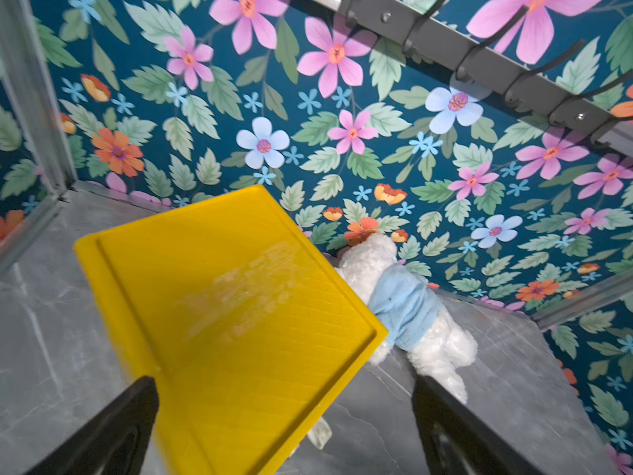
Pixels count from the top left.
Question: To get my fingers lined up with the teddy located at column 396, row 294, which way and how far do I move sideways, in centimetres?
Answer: Around 18.7 centimetres right.

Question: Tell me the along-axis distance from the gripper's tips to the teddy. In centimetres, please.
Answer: The teddy: 31.2 centimetres.

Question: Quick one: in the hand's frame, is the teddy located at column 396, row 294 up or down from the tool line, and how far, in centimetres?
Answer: Move 20.3 centimetres down.

